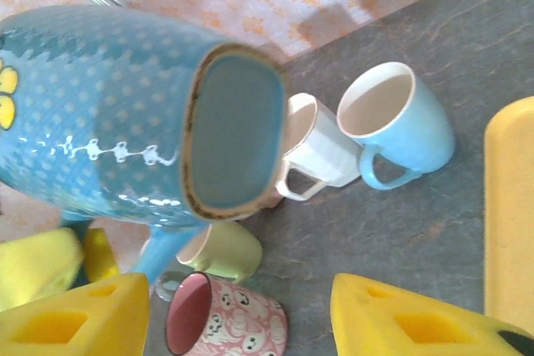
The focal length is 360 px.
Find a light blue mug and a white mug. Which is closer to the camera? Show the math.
Light blue mug: pixel (399, 119), depth: about 31.0 cm
White mug: pixel (315, 152), depth: about 39.7 cm
Compare the depths: 31.0 < 39.7
Closer: light blue mug
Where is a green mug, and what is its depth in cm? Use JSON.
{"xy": [232, 250], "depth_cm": 47.7}
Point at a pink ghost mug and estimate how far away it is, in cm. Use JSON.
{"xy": [236, 329], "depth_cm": 36.9}
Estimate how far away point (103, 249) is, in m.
0.155
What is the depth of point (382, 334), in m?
0.063
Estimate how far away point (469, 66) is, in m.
0.400
